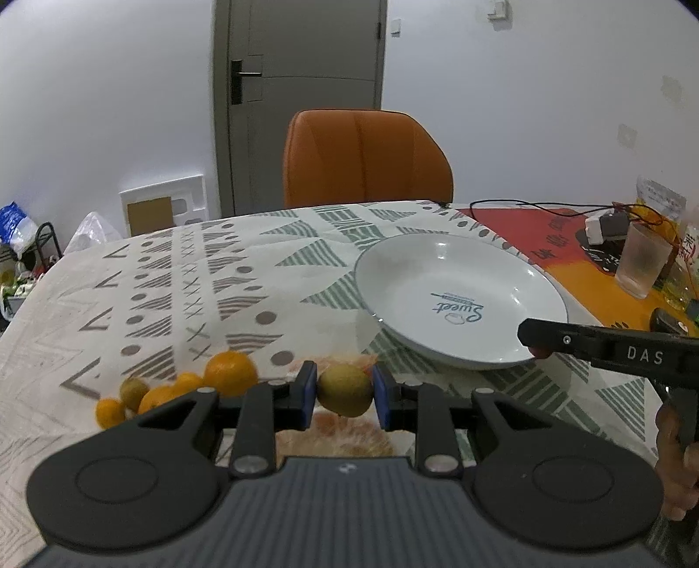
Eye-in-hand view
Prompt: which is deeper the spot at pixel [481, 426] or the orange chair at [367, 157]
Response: the orange chair at [367, 157]

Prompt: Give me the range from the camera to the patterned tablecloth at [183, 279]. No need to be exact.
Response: approx. 328 millimetres

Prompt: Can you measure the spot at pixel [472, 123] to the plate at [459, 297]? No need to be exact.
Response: approx. 1025 millimetres

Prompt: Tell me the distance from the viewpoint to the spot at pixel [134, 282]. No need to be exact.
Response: approx. 322 millimetres

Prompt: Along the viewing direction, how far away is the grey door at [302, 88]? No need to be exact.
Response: approx. 1389 millimetres

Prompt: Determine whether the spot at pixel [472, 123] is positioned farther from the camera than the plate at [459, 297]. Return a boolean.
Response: true

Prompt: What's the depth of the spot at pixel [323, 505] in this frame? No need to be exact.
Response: approx. 48 millimetres

